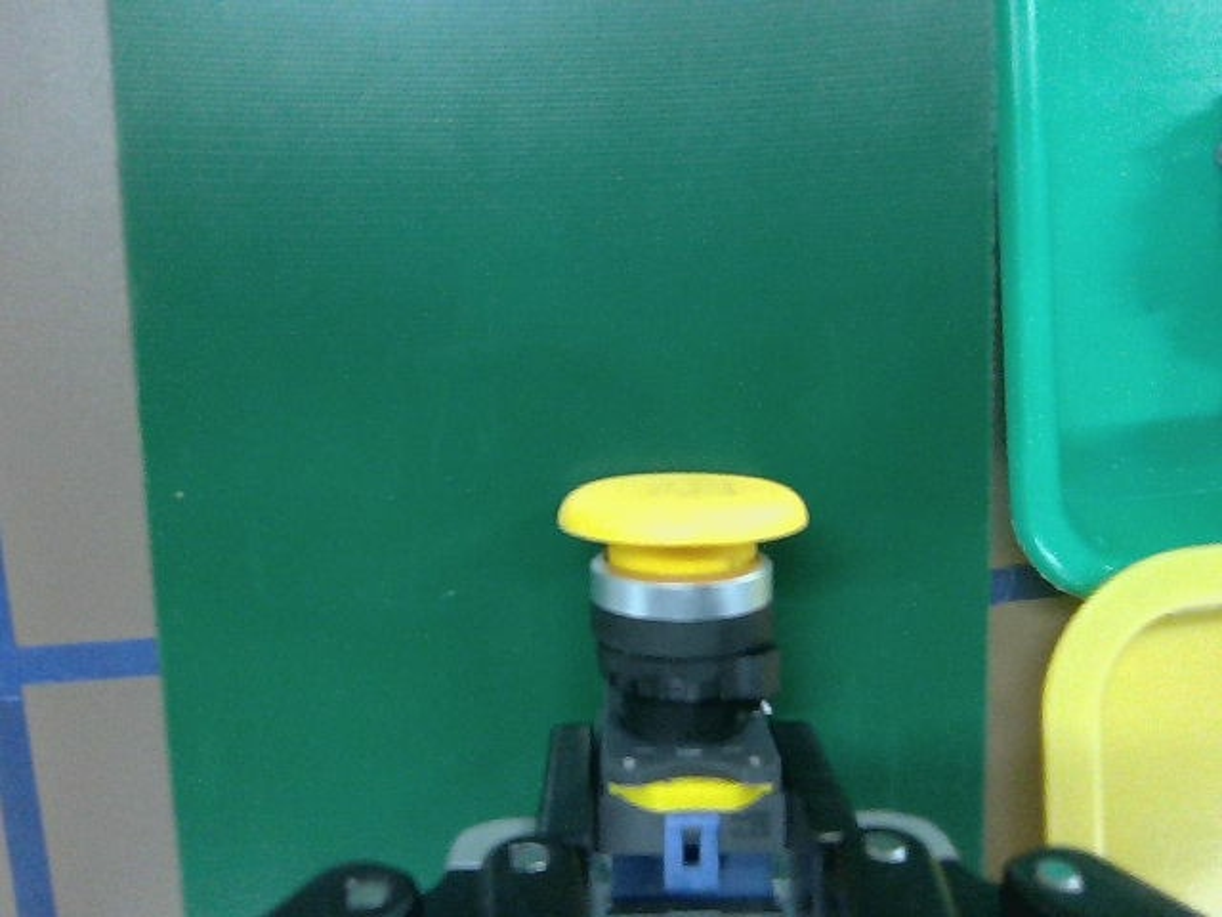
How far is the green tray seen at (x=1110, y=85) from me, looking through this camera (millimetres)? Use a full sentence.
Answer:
In this image, the depth of the green tray seen at (x=1110, y=85) is roughly 221 millimetres.
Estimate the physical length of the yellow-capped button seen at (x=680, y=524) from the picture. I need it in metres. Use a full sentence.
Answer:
The object referred to as the yellow-capped button seen at (x=680, y=524) is roughly 0.039 metres long.
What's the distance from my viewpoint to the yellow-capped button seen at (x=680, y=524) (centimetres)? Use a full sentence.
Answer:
The distance from the camera to the yellow-capped button seen at (x=680, y=524) is 13.3 centimetres.
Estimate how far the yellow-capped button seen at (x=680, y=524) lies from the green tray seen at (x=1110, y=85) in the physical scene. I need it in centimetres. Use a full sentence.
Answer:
The Euclidean distance from the green tray seen at (x=1110, y=85) to the yellow-capped button seen at (x=680, y=524) measures 17.7 centimetres.
